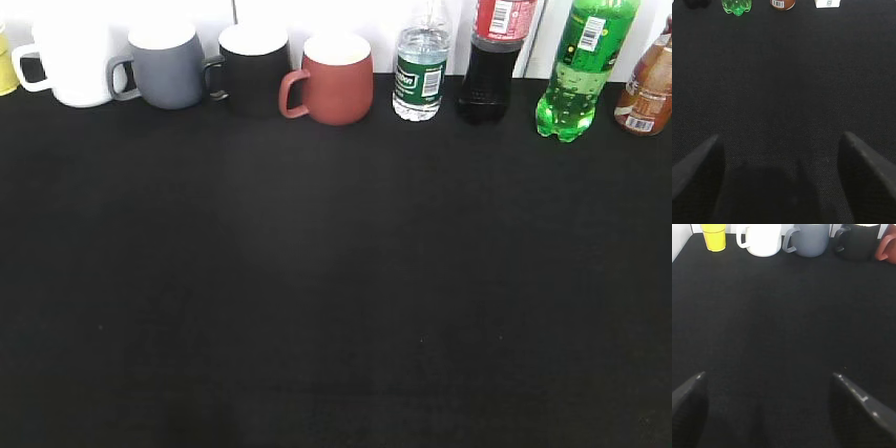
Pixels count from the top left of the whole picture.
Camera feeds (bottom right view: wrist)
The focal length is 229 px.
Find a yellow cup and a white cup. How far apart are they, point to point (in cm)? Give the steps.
Yellow cup: pixel (714, 236), depth ≈ 52.7 cm
White cup: pixel (761, 238), depth ≈ 49.9 cm
Difference in the image plane ≈ 10.9 cm
Depth difference = 52.7 − 49.9 = 2.8 cm
Total distance = √(difference in the image plane² + depth difference²) = √(10.9² + 2.8²) = 11.3 cm
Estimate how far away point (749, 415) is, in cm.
27.0
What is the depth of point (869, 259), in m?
0.513
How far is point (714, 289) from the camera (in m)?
0.444
